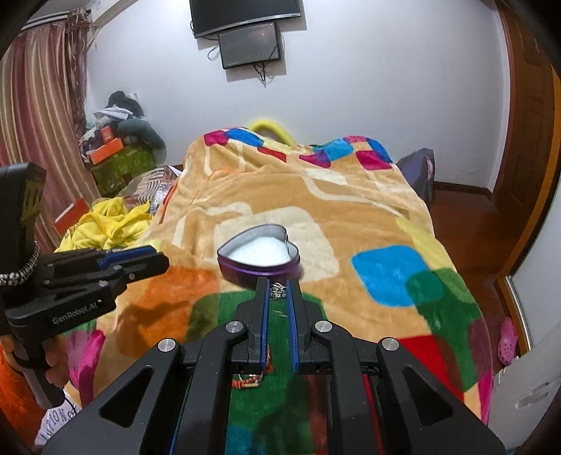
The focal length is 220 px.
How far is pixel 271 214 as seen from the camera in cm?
36.5

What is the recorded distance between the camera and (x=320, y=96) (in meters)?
1.201

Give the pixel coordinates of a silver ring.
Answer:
(278, 291)

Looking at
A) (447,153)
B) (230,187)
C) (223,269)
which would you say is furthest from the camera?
(447,153)

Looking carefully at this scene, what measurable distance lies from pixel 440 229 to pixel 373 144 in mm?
855

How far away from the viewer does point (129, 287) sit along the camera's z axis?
216 mm

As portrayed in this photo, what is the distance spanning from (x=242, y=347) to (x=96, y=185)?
2087 millimetres

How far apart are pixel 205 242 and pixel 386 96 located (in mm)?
1465

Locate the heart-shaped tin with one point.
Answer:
(259, 257)

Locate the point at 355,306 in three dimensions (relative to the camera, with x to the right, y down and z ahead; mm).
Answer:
(84, 77, 203)

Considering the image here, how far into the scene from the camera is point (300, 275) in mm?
257

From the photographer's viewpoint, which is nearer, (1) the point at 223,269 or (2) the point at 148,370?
(2) the point at 148,370

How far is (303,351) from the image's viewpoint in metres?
0.070

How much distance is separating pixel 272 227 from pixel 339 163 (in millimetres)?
506

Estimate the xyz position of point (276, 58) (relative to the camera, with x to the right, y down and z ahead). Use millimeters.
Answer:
(16, -1071, 1024)

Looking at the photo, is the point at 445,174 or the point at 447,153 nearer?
the point at 447,153

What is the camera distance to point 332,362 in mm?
60

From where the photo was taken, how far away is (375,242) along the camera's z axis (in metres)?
0.281

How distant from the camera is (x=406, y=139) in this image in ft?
4.075
